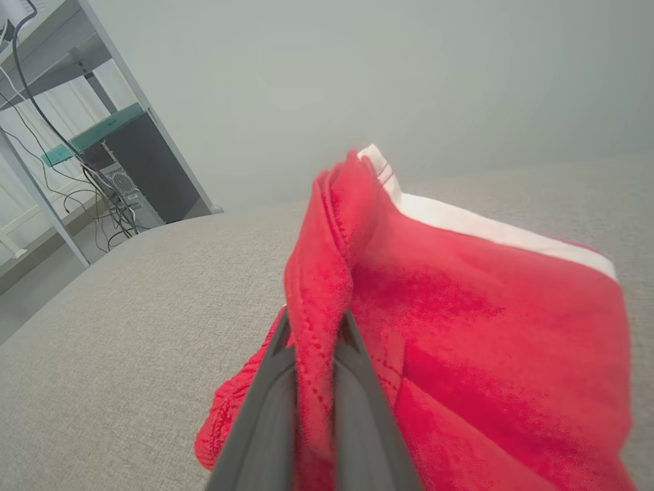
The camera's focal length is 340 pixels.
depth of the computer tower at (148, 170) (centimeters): 131
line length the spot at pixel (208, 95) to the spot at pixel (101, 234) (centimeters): 133
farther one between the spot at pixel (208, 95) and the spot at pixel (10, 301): spot at pixel (10, 301)
